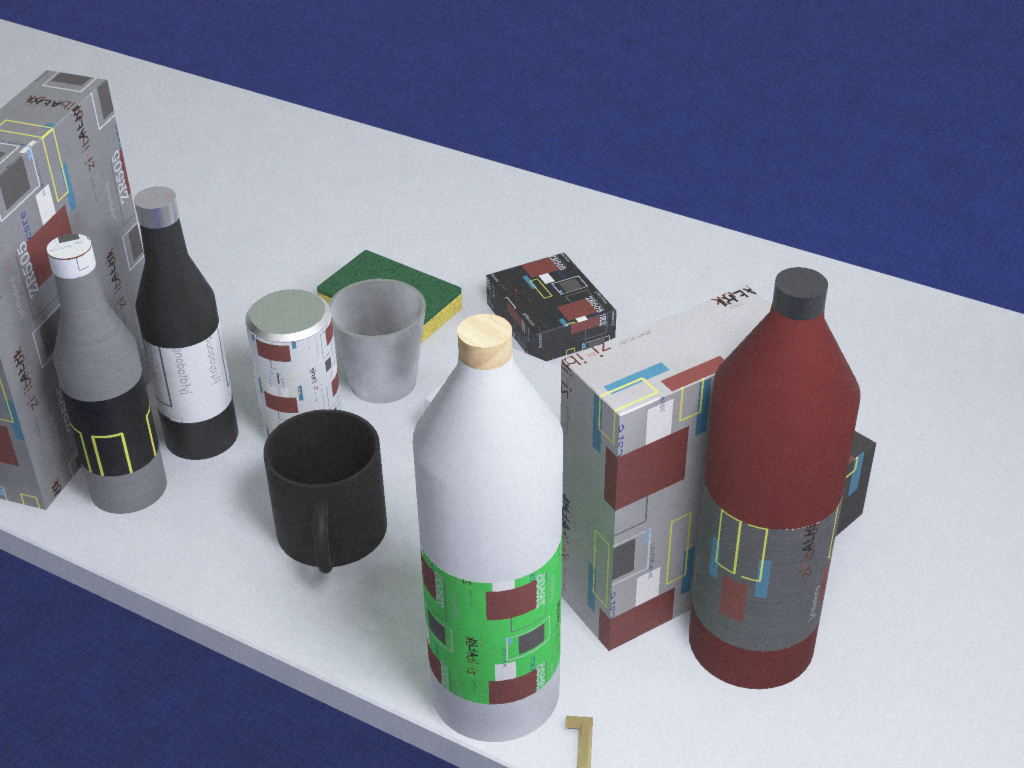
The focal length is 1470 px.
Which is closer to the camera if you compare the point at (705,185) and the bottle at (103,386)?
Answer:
The bottle at (103,386)
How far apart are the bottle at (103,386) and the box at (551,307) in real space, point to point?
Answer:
0.40 m
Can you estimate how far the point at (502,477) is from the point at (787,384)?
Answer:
0.17 m
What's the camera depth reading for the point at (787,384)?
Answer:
0.85 m
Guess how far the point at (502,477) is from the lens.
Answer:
0.83 m
